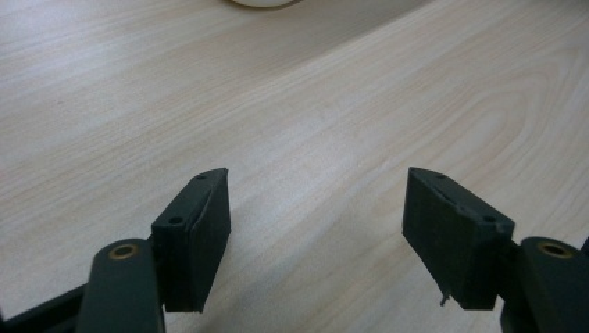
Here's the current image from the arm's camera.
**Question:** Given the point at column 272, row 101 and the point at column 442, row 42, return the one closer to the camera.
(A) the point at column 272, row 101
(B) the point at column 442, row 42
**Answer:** (A)

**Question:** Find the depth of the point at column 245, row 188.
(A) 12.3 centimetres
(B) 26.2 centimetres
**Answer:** (A)

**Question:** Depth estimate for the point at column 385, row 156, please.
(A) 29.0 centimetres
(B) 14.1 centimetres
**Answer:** (B)

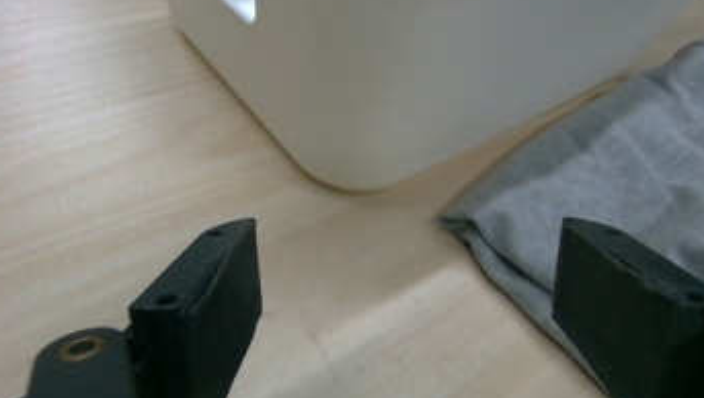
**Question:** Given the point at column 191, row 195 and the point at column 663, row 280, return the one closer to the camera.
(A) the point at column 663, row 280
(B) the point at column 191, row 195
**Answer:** (A)

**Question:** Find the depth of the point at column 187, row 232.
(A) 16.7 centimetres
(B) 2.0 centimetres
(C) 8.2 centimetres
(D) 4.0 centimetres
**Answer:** (A)

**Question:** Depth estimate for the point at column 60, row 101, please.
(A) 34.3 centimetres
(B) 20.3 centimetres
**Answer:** (B)

